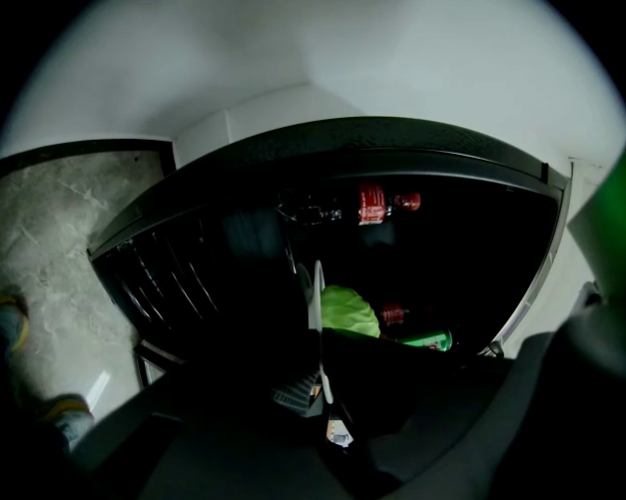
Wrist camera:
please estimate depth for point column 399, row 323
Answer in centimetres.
~23 cm

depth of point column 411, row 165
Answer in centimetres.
~9 cm

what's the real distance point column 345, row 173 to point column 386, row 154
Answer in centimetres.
~3 cm

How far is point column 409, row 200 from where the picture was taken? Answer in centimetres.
~17 cm

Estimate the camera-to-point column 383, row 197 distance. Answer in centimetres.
~16 cm

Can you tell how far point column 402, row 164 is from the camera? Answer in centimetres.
~9 cm

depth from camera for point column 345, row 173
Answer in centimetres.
~10 cm

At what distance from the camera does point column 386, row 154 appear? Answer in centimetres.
~9 cm

